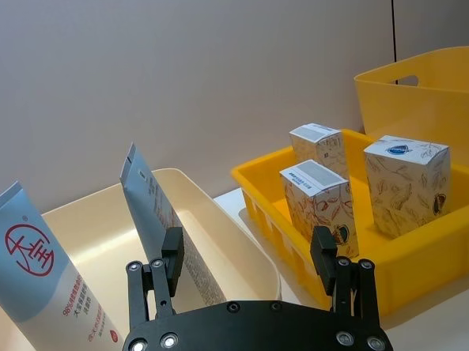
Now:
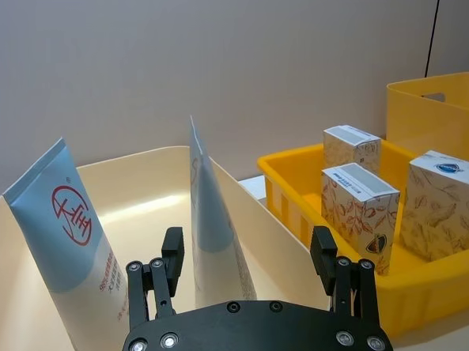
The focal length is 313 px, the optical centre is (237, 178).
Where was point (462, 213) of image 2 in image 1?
[418, 191]
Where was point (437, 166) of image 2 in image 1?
[388, 150]
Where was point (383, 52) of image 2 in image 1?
[345, 46]
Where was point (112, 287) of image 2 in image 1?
[79, 311]
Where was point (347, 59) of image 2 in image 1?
[310, 60]
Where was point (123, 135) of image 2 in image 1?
[105, 168]
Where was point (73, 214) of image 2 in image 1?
[31, 249]
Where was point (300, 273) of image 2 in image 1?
[264, 274]
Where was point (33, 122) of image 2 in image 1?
[19, 170]
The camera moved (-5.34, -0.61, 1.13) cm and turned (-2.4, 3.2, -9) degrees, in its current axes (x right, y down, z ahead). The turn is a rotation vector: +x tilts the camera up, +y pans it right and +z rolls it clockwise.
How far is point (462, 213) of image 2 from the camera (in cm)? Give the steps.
Match in image 1: (418, 191)
Lens distortion: small
Without the rotation = (418, 191) rotated by (2.4, -3.2, 9) degrees = (392, 204)
Parallax in x = 392 − 462 = -70 px
Pixels from centre = 392 − 237 = 155 px
Depth = (focal length × move right − pixels from centre × move ahead) / parallax = (313 × (-5.34) − 155 × 1.13) / (-70) = (-1671.42 − 175.15) / (-70) = -1846.57 / (-70) = 26.4 cm
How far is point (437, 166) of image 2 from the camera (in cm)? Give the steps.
Match in image 1: (388, 150)
Lens distortion: small
Without the rotation = (388, 150) rotated by (2.4, -3.2, 9) degrees = (371, 160)
Parallax in x = 371 − 437 = -66 px
Pixels from centre = 371 − 237 = 134 px
Depth = (focal length × move right − pixels from centre × move ahead) / parallax = (313 × (-5.34) − 134 × 1.13) / (-66) = (-1671.42 − 151.42) / (-66) = -1822.84 / (-66) = 27.6 cm
